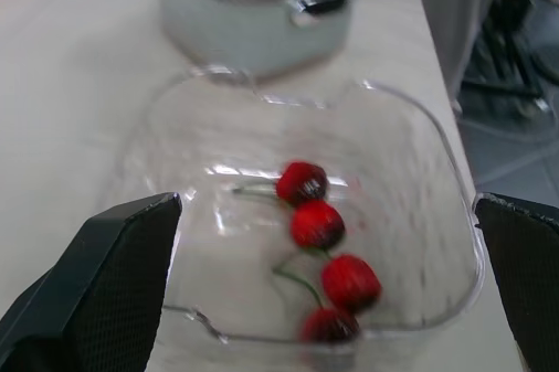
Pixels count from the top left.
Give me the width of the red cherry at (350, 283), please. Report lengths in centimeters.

2.7 centimeters wide.

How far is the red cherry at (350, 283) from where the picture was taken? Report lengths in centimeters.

Roughly 22.4 centimeters.

